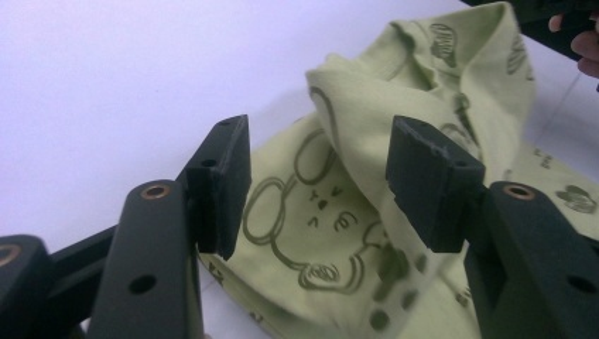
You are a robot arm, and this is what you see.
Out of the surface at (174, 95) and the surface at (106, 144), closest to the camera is the surface at (106, 144).
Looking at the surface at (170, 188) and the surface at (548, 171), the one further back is the surface at (548, 171).
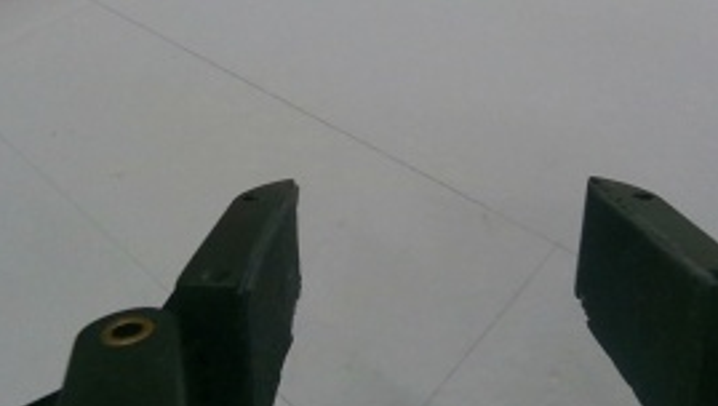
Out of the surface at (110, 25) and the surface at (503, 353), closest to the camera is the surface at (503, 353).
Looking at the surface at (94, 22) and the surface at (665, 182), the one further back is the surface at (94, 22).
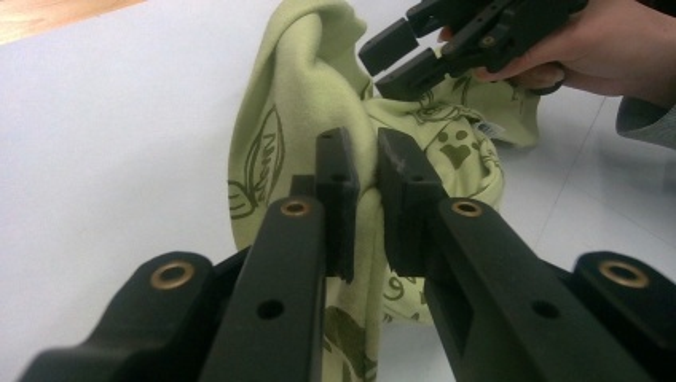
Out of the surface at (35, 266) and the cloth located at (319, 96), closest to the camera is the cloth located at (319, 96).
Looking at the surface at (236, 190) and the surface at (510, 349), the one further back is the surface at (236, 190).
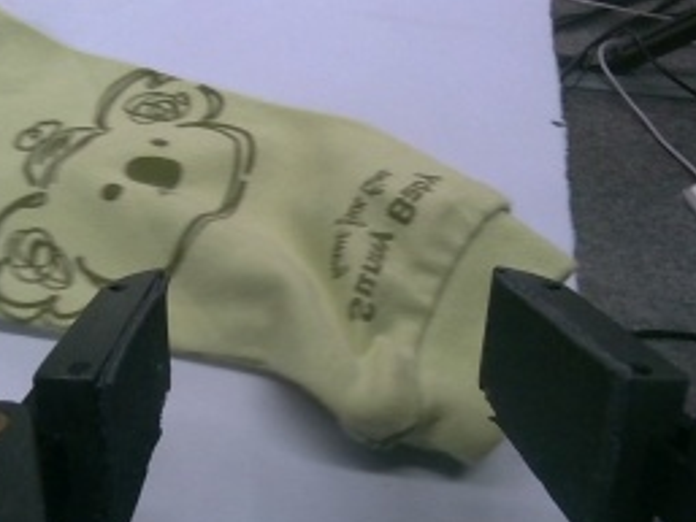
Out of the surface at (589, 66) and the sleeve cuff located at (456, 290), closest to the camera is the sleeve cuff located at (456, 290).
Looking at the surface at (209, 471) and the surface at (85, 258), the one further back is the surface at (85, 258).
